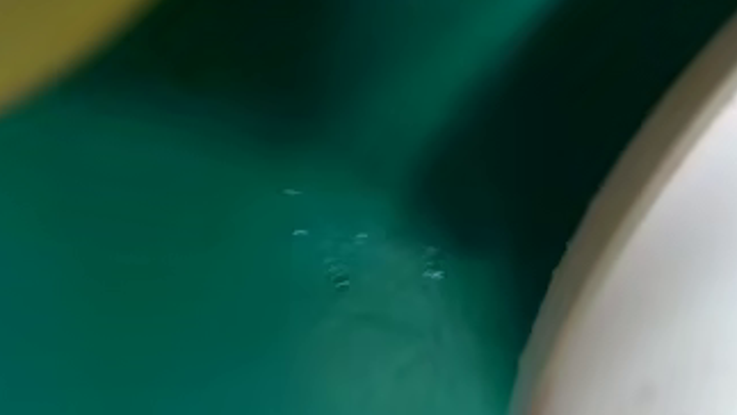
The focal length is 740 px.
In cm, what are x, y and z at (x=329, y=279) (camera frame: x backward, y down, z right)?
(-12.1, 1.2, -0.6)

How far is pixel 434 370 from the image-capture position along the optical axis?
12.7 centimetres

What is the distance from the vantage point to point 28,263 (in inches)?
4.81

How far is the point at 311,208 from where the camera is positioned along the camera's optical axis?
11.6 centimetres

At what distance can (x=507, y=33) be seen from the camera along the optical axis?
0.322 feet

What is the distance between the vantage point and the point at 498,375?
0.418 feet

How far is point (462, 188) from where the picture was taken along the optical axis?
0.112 meters

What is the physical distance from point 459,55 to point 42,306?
7.6cm

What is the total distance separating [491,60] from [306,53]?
0.026 meters

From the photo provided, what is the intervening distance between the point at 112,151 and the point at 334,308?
0.040 metres

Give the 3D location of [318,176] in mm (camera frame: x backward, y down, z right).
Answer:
(-114, -5, -7)

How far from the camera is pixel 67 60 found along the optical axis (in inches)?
4.27

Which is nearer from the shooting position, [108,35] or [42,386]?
[108,35]

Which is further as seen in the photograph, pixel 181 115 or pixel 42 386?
pixel 42 386

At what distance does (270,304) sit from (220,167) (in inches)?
0.95

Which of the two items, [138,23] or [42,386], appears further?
[42,386]

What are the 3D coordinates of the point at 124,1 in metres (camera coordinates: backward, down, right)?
(-0.105, -0.027, -0.031)

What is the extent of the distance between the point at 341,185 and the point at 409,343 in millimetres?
30

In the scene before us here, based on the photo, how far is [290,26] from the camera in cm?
10.5

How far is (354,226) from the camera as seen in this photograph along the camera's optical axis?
0.117m

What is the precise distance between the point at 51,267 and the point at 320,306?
41 mm
